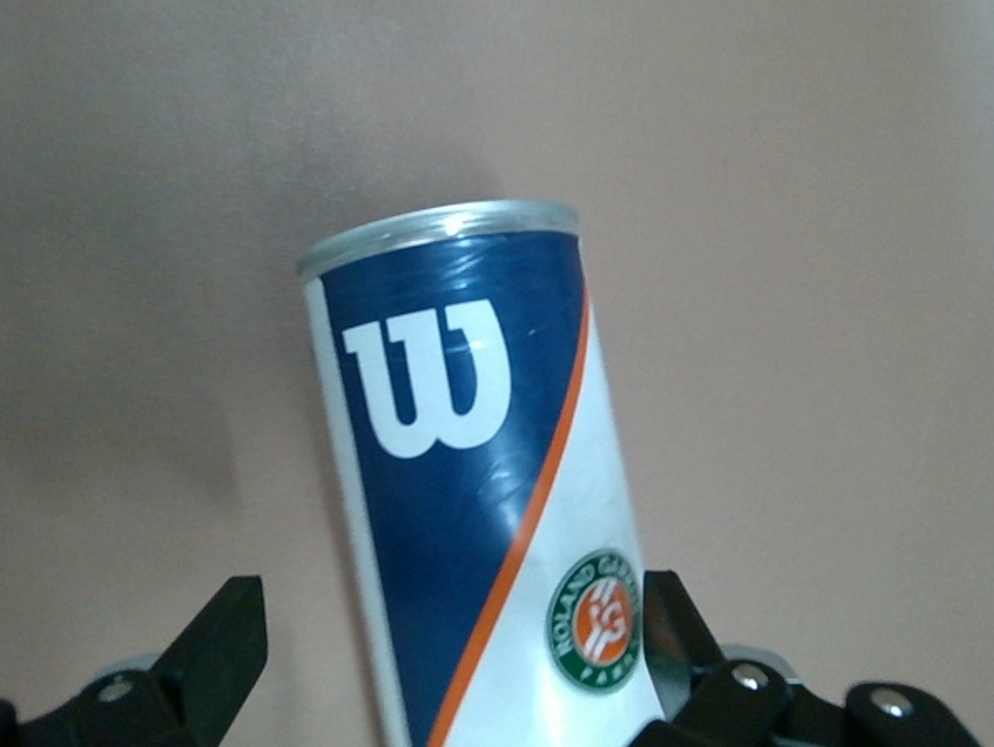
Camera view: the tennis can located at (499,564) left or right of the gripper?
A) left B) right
B) right
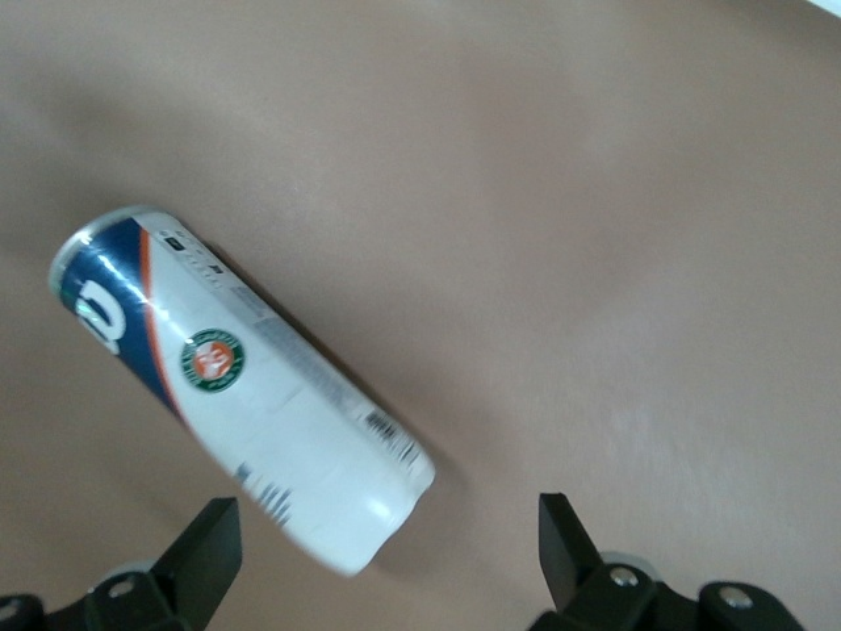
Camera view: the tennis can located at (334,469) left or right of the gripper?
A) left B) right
A) left
